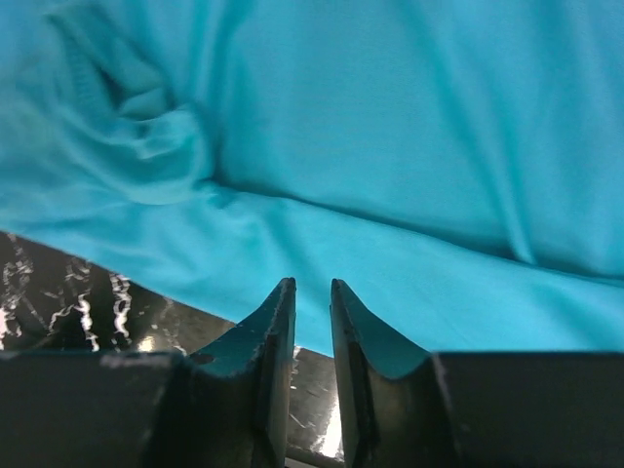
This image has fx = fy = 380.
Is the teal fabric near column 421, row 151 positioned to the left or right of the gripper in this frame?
right
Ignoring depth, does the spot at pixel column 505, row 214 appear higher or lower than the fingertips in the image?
higher
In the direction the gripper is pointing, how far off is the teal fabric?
9.7cm
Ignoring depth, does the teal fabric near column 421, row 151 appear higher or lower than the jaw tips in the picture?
higher
